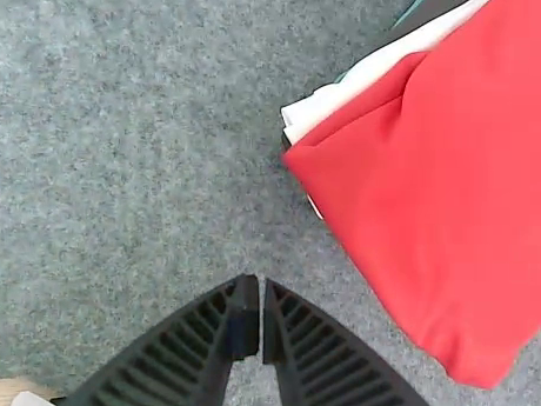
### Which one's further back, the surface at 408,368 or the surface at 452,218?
surface at 408,368

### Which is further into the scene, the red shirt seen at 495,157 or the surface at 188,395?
red shirt seen at 495,157

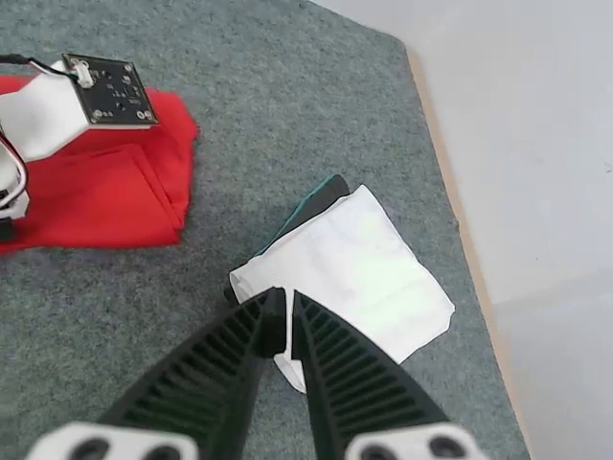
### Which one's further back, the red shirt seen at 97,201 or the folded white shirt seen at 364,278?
folded white shirt

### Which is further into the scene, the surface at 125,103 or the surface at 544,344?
surface at 544,344

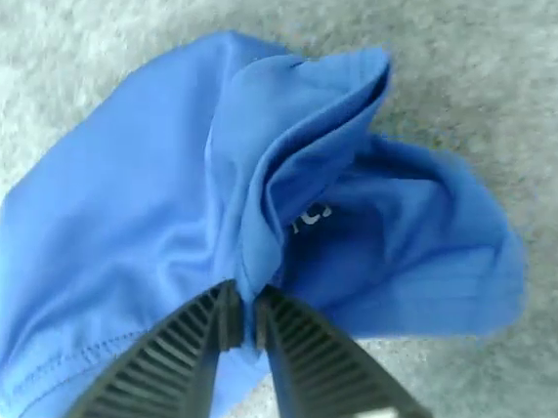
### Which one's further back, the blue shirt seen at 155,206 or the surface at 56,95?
surface at 56,95

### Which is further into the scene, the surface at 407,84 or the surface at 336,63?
surface at 407,84

